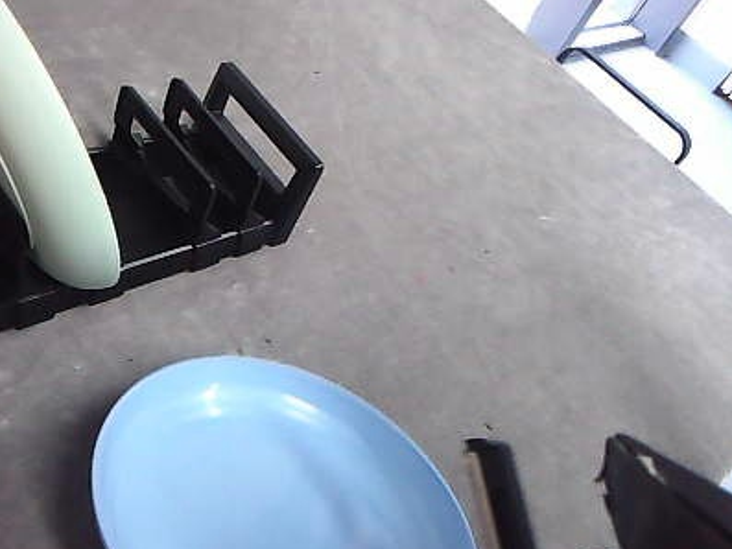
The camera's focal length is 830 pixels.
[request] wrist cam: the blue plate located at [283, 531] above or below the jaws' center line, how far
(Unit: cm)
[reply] down by 22.5 cm
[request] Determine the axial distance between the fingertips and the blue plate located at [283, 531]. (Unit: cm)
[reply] 27.0 cm
